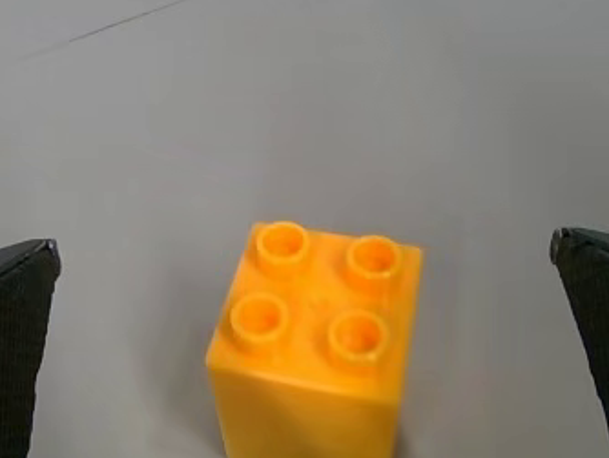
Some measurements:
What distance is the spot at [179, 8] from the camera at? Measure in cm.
25.9
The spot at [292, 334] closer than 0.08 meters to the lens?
No.
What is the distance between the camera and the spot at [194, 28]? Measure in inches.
9.9
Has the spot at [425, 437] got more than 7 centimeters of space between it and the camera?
Yes.
